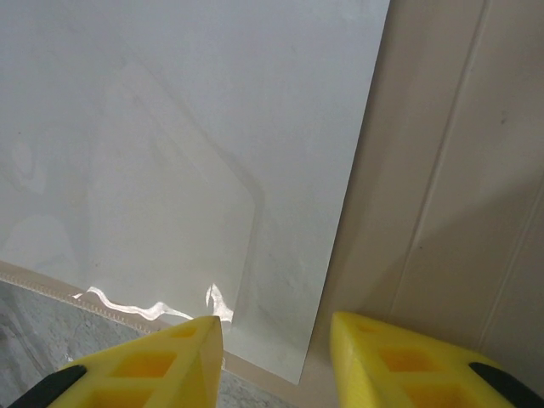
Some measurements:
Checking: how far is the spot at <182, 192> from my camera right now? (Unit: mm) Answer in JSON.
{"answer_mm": 117}

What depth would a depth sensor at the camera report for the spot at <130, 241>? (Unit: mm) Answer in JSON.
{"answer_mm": 137}

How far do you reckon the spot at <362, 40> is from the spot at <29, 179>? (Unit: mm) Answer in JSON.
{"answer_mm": 171}

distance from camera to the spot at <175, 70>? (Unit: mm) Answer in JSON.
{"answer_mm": 111}

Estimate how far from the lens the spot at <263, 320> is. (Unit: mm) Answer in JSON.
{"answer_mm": 108}

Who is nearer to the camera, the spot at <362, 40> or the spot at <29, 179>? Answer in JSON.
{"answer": "spot at <362, 40>"}

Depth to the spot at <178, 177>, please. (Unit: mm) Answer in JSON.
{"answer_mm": 117}

